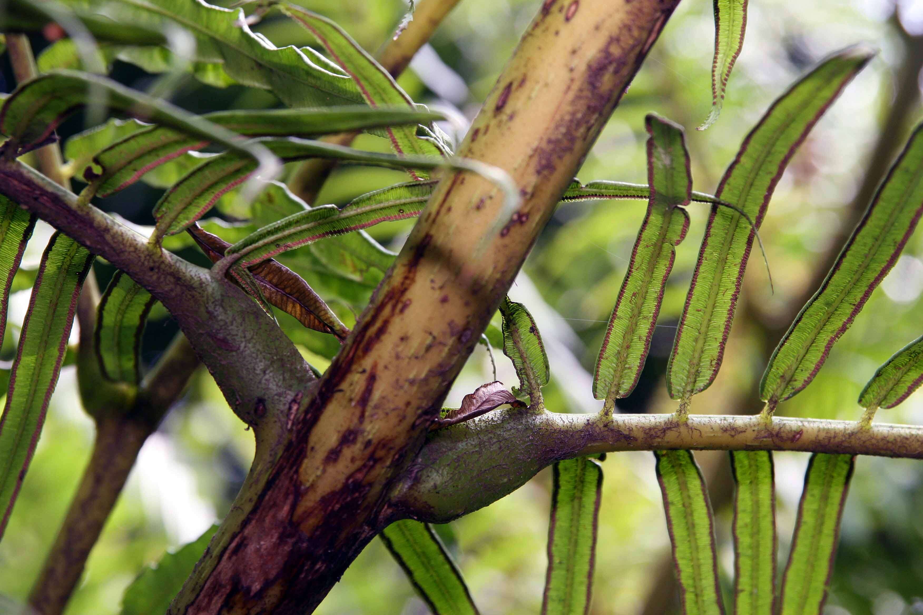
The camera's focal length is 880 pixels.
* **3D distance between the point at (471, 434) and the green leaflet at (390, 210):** 6cm
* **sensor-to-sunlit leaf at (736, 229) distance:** 21cm
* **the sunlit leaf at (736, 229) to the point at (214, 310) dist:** 12cm
